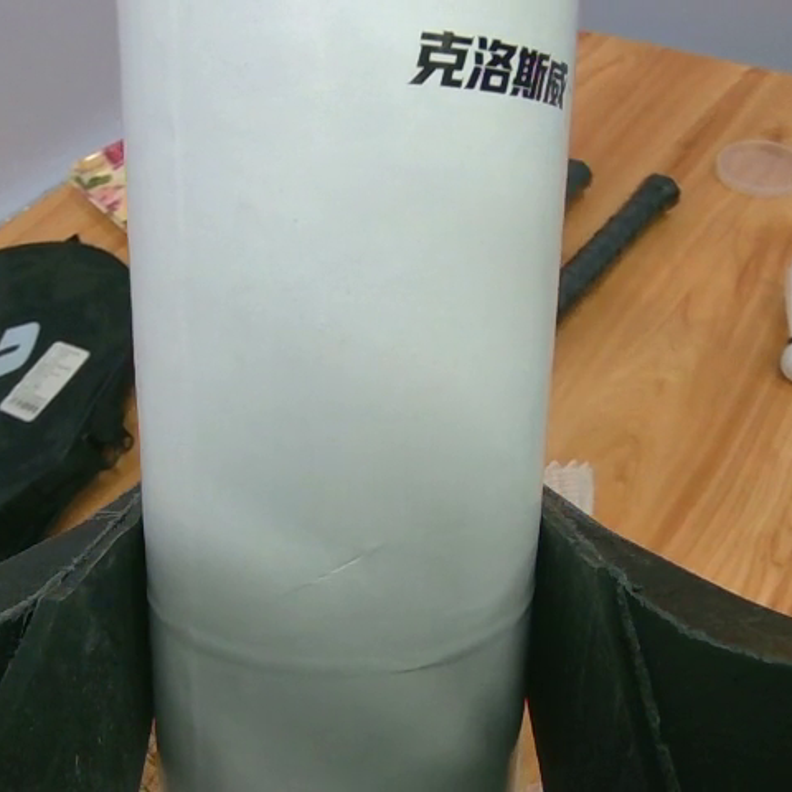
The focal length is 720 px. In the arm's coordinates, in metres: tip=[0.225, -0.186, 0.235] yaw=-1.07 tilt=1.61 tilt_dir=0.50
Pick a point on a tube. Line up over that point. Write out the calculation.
Tube: at (348, 330)
Going straight down, the gripper lands at: (344, 486)
Offset right in the picture ≈ 0.010 m
Offset up in the picture ≈ -0.024 m (as if seen from straight overhead; perspective puts the point's pixel above the landing spot)
Picture right, in the arm's axes = (cos(yaw), sin(yaw)) = (cos(-1.07), sin(-1.07)) = (0.480, -0.877)
Picture up, in the arm's axes = (-sin(yaw), cos(yaw)) = (0.877, 0.480)
Move = offset right × picture right + offset up × picture up = 0.010 × (0.480, -0.877) + (-0.024) × (0.877, 0.480) = (-0.016, -0.020) m
New position = tip + move = (0.225, -0.186) + (-0.016, -0.020) = (0.209, -0.206) m
Length of the move = √((-0.016)² + (-0.020)²) = 0.026 m
Lined up to begin with (within 0.02 m)? 0.026 ≥ 0.02, so no
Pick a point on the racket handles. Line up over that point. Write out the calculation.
Racket handles: at (612, 240)
Going straight down, the gripper lands at: (344, 486)
Offset right in the picture ≈ 0.155 m
Offset up in the picture ≈ 0.322 m
Picture right, in the arm's axes = (cos(yaw), sin(yaw)) = (cos(-1.07), sin(-1.07)) = (0.480, -0.877)
Picture up, in the arm's axes = (-sin(yaw), cos(yaw)) = (0.877, 0.480)
Move = offset right × picture right + offset up × picture up = 0.155 × (0.480, -0.877) + 0.322 × (0.877, 0.480) = (0.357, 0.019) m
New position = tip + move = (0.225, -0.186) + (0.357, 0.019) = (0.582, -0.167) m
Length of the move = √(0.357² + 0.019²) = 0.358 m
Lined up to begin with (within 0.02 m)? 0.358 ≥ 0.02, so no
